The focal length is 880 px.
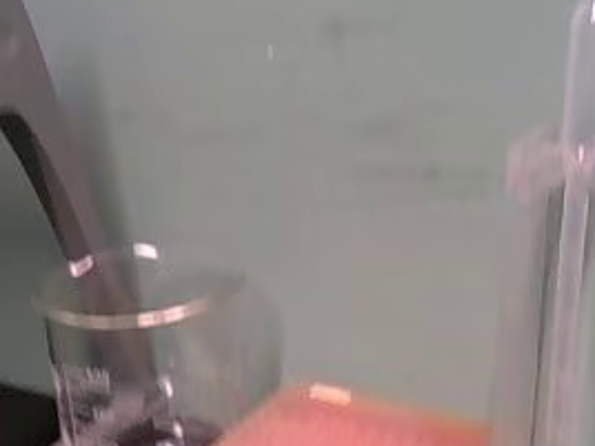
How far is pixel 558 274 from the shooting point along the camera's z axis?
0.346 meters

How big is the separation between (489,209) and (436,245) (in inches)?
1.15

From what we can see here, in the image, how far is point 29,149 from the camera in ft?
1.299

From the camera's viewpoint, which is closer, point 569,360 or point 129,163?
point 569,360

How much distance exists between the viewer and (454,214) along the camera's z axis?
37.5 cm

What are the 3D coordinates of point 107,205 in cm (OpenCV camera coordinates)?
(-10.1, -0.9, 46.6)

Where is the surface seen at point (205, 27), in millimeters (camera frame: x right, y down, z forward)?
(-42, -87, 407)

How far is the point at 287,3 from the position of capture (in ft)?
1.262

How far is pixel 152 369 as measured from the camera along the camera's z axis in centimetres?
35.3

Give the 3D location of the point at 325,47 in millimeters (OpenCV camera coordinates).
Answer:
(11, -73, 382)

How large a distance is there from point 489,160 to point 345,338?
0.113 metres

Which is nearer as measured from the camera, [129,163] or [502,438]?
[502,438]

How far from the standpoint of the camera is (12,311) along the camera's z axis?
1.723 feet

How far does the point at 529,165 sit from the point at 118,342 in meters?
0.170

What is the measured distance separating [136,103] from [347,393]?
0.577 ft

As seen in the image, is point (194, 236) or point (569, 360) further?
point (194, 236)

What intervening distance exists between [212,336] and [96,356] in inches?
1.89

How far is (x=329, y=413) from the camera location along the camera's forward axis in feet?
1.289

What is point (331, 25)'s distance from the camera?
0.378m

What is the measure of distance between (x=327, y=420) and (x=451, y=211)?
107mm

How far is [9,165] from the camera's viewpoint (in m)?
0.486
